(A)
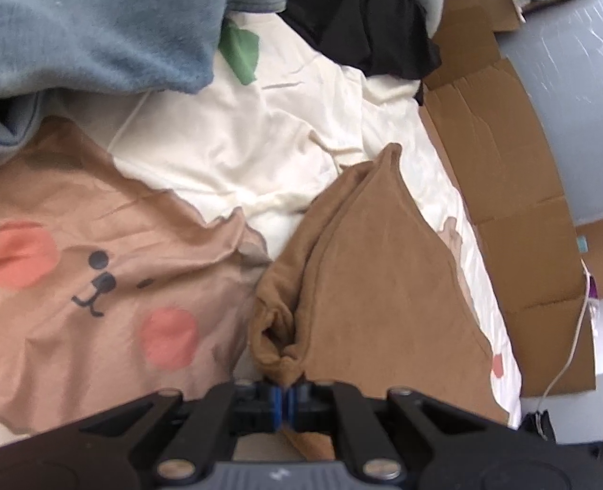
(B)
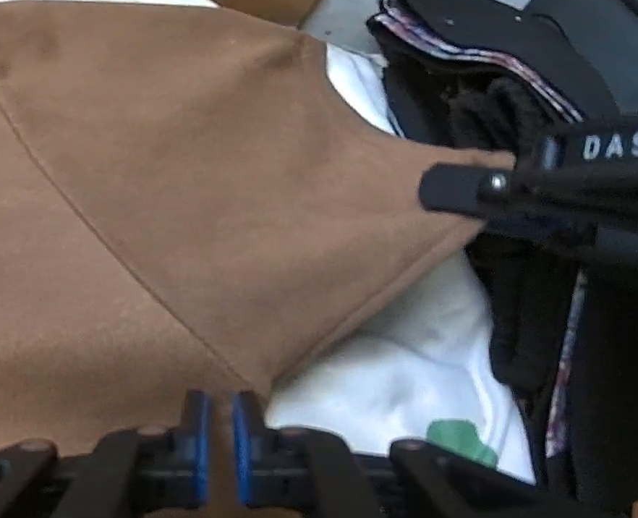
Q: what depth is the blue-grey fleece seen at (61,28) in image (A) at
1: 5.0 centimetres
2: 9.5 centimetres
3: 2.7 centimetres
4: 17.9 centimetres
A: 2
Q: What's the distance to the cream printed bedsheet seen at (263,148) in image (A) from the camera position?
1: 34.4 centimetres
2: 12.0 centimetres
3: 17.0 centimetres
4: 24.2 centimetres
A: 4
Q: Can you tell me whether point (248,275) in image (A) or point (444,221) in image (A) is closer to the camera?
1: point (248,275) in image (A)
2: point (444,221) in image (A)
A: 1
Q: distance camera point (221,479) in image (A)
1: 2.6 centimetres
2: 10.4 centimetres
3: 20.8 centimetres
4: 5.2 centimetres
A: 4
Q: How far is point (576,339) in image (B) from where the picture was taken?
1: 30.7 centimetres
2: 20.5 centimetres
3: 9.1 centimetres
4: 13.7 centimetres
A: 2
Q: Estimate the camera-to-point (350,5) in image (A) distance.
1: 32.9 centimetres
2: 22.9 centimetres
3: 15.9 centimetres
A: 1
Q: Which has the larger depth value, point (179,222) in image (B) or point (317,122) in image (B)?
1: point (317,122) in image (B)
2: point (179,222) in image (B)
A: 1
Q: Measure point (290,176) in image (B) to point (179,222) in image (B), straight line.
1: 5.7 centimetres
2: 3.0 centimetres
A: 1
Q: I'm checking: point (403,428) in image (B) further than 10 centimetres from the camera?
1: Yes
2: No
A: 1
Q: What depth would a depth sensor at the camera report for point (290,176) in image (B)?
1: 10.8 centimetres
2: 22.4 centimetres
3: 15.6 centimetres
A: 2
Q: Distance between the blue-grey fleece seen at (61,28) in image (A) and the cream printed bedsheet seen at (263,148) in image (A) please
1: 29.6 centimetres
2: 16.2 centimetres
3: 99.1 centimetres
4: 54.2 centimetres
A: 2
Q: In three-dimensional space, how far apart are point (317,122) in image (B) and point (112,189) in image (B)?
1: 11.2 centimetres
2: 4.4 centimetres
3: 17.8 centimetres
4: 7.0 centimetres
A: 1
